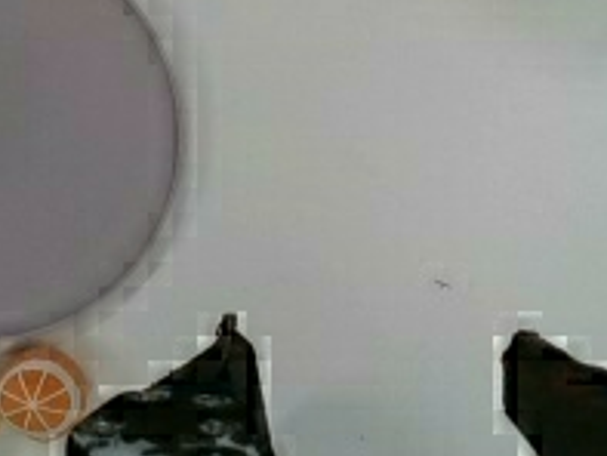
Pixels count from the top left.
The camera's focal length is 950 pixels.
- Where in the image can you see the orange slice?
- x=41, y=392
- Looking at this photo, what's the depth of the bare white table located at x=457, y=121 (mm)?
- 577 millimeters
- depth from camera for point x=232, y=217
Give it in mm.
- 555 millimeters
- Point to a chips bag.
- Not visible
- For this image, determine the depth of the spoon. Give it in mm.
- Spoon not found
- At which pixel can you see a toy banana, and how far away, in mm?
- Not in view
- Would point x=63, y=1 be more than 200 millimeters from the camera in this shot? Return a boolean.
- True
